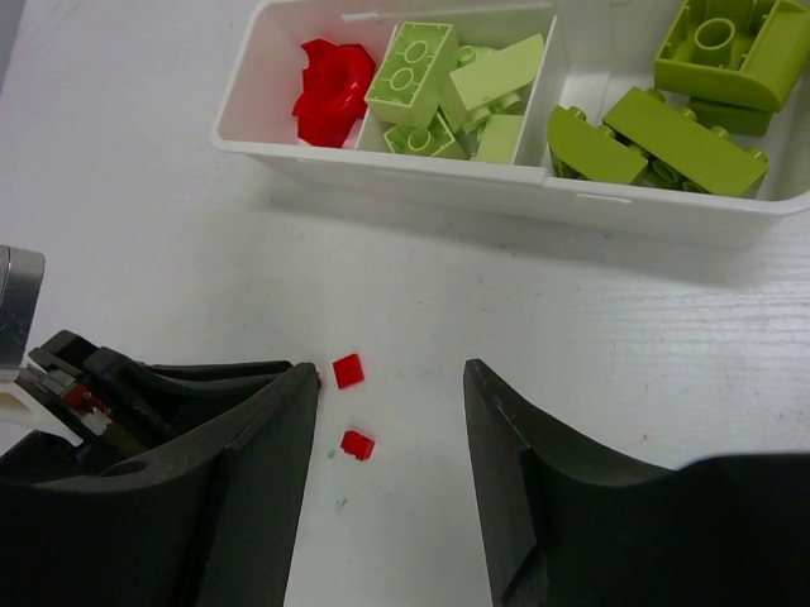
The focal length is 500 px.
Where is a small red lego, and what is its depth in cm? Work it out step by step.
Position in the image: (358, 445)
Opposite edges: (343, 439), (371, 452)
Apparent size = sqrt((371 - 343)^2 + (452 - 439)^2) = 31 px
Physical size: about 1.8 cm
Distance from the camera = focal length * physical size / apparent size = 500 * 1.8 / 31 = 29.0 cm
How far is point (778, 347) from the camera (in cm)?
19.9
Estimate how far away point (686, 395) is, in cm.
21.0
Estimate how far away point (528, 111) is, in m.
0.221
